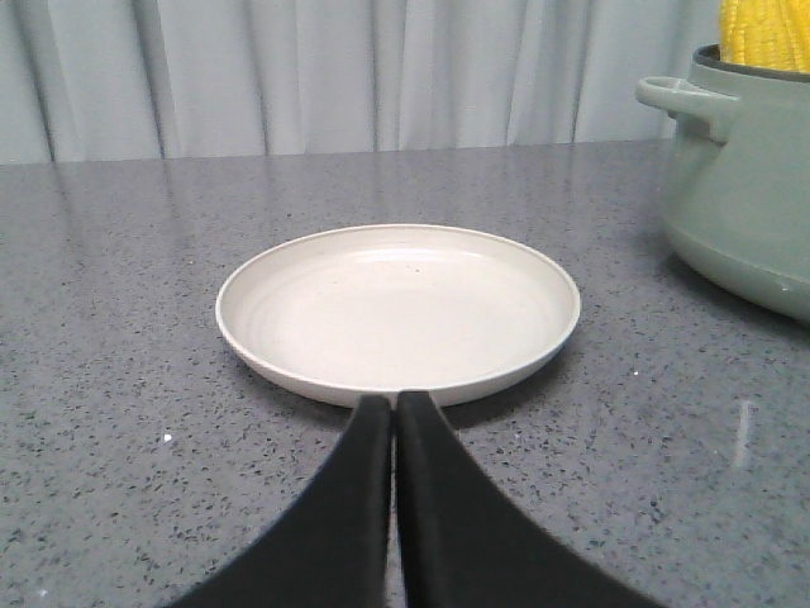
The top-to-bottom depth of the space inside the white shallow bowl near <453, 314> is 2.2 cm.
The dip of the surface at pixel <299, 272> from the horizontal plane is 26 deg.
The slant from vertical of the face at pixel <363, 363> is 89 deg.
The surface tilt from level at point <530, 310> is 24 deg.
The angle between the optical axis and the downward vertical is 62 deg.
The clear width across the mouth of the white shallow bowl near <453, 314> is 18.9 cm.
